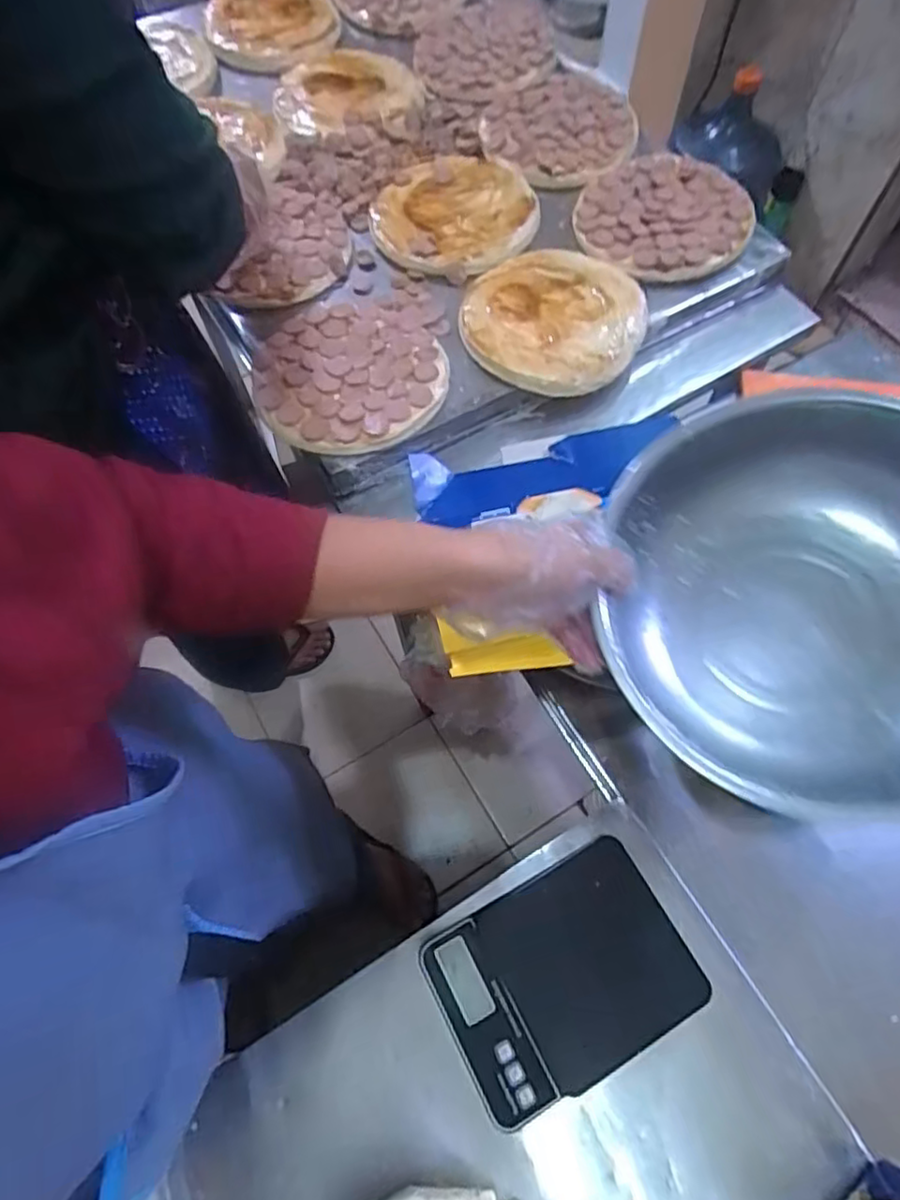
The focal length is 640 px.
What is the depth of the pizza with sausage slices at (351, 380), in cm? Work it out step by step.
Endpoints: (252, 379), (450, 379)
True size ≈ 20.5 cm
Apparent size = 450 - 252 = 198 px
Depth = focal length · true size / apparent size = 640 · 20.5 / 198 = 66.3 cm
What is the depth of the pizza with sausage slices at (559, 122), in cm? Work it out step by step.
Endpoints: (478, 129), (639, 129)
True size ≈ 20.0 cm
Apparent size = 639 - 478 = 161 px
Depth = focal length · true size / apparent size = 640 · 20.0 / 161 = 79.5 cm
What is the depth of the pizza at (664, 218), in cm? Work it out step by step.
Endpoints: (572, 218), (756, 218)
True size ≈ 21.0 cm
Apparent size = 756 - 572 = 184 px
Depth = focal length · true size / apparent size = 640 · 21.0 / 184 = 73.0 cm
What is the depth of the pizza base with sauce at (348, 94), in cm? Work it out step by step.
Endpoints: (273, 98), (425, 90)
True size ≈ 20.4 cm
Apparent size = √((425 - 273)² + (98 - 90)²) = 152 px
Depth = focal length · true size / apparent size = 640 · 20.4 / 152 = 85.9 cm
